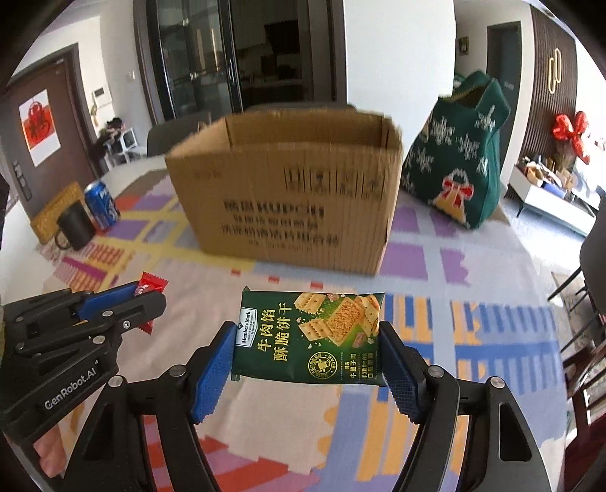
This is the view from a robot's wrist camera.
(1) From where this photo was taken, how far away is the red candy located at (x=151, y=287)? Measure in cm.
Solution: 12.9 centimetres
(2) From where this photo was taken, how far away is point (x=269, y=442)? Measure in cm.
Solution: 14.8 centimetres
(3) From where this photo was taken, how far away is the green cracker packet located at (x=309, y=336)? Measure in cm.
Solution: 10.3 centimetres
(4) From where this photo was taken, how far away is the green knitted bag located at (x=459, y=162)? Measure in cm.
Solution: 25.5 centimetres
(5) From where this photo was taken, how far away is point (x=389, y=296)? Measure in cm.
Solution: 24.0 centimetres
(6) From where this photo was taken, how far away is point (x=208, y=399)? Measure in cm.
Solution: 6.5 centimetres
